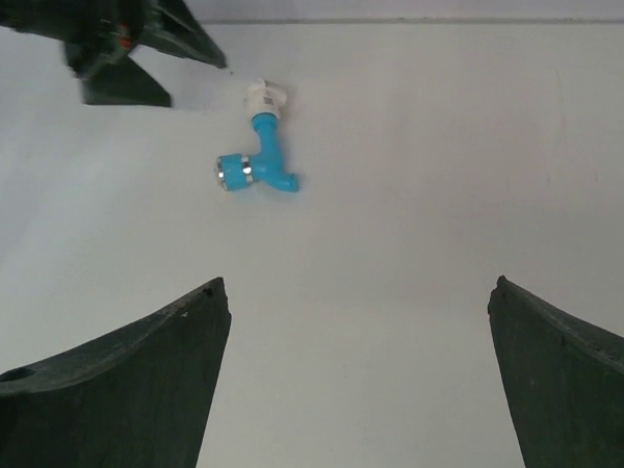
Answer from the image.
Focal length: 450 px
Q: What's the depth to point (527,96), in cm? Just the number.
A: 50.5
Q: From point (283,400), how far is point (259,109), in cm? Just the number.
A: 30.8
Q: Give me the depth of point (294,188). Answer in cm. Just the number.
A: 48.1
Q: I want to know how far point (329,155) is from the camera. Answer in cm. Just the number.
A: 51.0
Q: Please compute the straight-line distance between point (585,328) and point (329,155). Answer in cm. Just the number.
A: 43.1
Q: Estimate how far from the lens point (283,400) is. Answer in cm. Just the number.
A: 38.4
